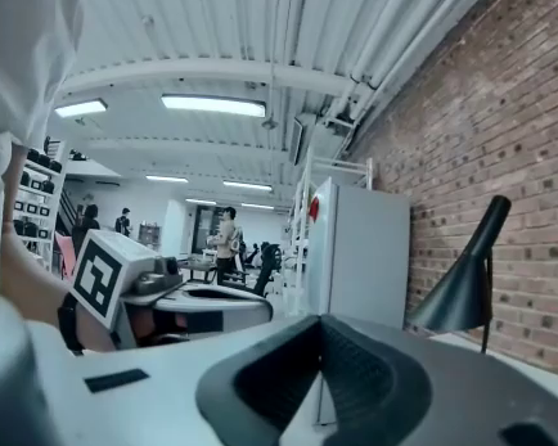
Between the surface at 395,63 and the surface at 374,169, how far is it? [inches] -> 37.6 inches
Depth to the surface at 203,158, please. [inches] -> 156.5 inches
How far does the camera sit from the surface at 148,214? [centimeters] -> 475.4 centimeters
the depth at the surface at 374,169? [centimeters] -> 167.9 centimeters
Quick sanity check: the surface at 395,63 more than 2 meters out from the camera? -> No
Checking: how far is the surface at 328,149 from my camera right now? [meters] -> 2.605 meters
